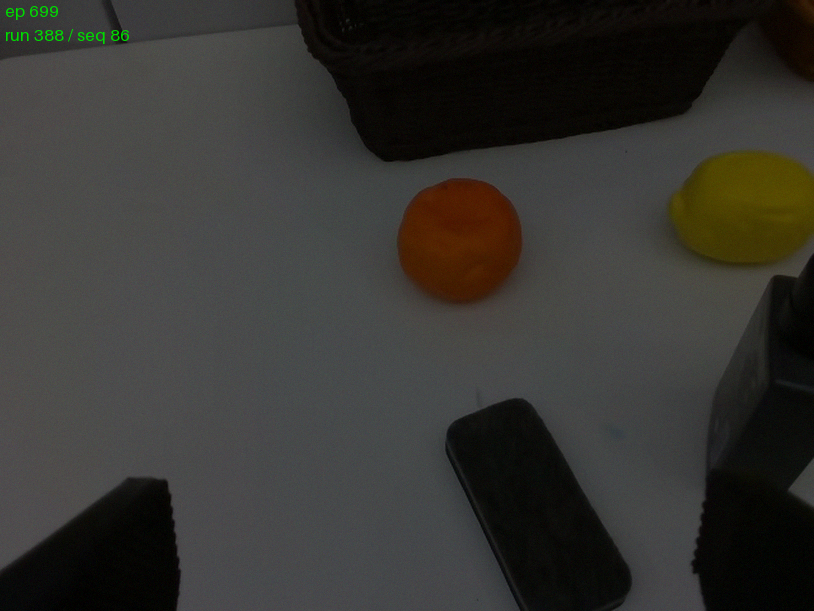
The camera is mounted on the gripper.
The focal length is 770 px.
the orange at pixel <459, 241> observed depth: 0.454 m
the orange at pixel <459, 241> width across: 0.077 m
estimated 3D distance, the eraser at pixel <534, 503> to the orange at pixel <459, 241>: 0.155 m
